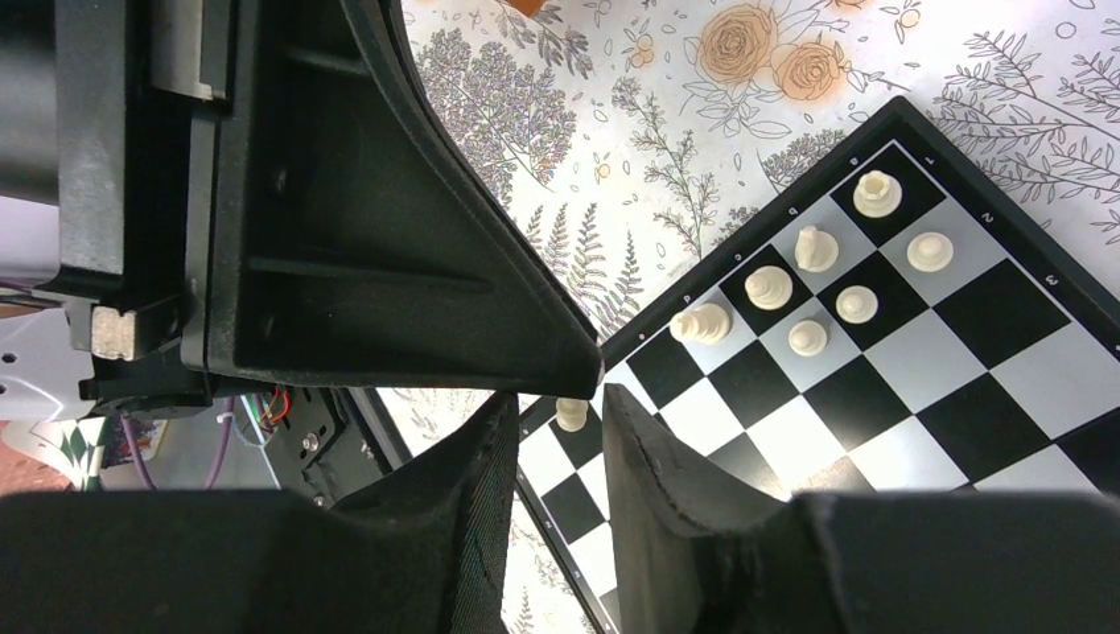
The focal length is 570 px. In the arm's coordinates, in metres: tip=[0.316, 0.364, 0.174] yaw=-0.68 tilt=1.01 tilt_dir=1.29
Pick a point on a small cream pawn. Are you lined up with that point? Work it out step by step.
Small cream pawn: at (701, 324)
Spot straight below the gripper: (729, 365)
Offset right in the image ≈ -0.009 m
Offset up in the image ≈ 0.019 m
Image right, in the arm's axes = (cos(yaw), sin(yaw)) = (cos(-0.68), sin(-0.68)) = (0.778, -0.629)
Image up, in the arm's axes = (-sin(yaw), cos(yaw)) = (0.629, 0.778)
Move = offset right × image right + offset up × image up = -0.009 × (0.778, -0.629) + 0.019 × (0.629, 0.778) = (0.005, 0.020) m
Target = tip + move = (0.316, 0.364) + (0.005, 0.020) = (0.321, 0.384) m
Distance to move = √(0.005² + 0.020²) = 0.021 m
Lined up (within 0.02 m)? 0.021 ≥ 0.02, so no
